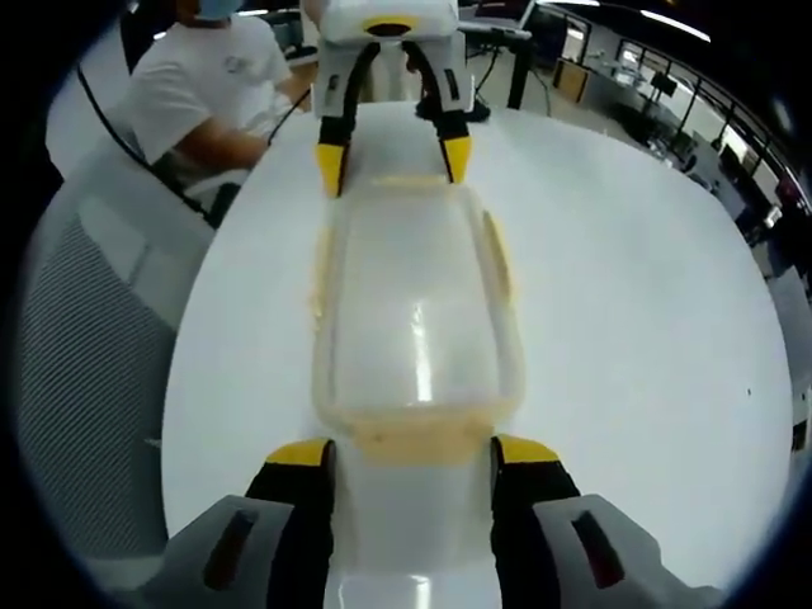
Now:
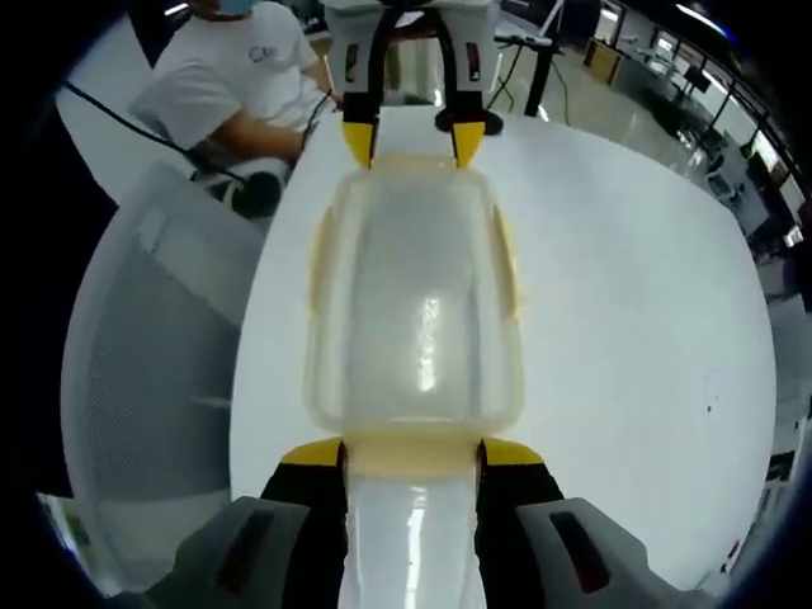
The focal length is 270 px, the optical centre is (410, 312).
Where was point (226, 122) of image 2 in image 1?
[195, 130]
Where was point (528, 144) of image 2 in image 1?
[512, 137]
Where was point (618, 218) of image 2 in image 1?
[621, 201]
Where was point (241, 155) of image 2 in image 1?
[213, 167]
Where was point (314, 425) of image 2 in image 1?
hidden
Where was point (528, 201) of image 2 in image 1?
[526, 181]
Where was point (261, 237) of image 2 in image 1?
[213, 234]
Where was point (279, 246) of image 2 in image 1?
[230, 240]
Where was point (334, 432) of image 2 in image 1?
hidden
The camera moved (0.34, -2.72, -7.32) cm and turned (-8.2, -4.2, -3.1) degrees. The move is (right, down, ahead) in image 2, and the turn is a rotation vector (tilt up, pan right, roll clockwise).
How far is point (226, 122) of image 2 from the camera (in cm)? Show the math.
Match in image 1: (195, 130)
Lens distortion: too large to triangulate
Depth by eye ~ 36.1 cm
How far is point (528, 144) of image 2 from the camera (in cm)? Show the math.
Match in image 1: (512, 137)
Lens distortion: too large to triangulate
Depth by eye ~ 31.5 cm
